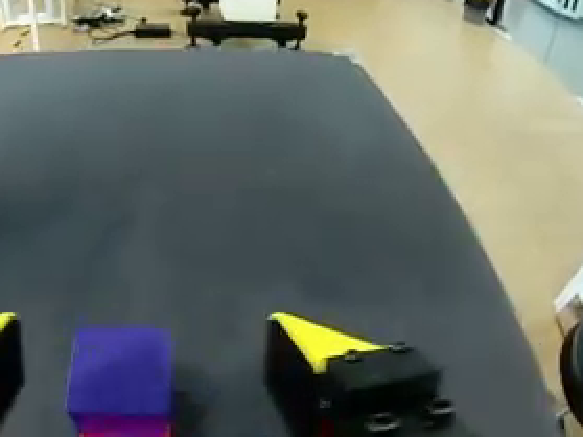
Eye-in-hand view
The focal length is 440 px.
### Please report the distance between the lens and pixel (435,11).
356.9 cm

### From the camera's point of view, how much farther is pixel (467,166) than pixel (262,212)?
150.5 cm

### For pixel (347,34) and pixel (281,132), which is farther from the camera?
pixel (347,34)

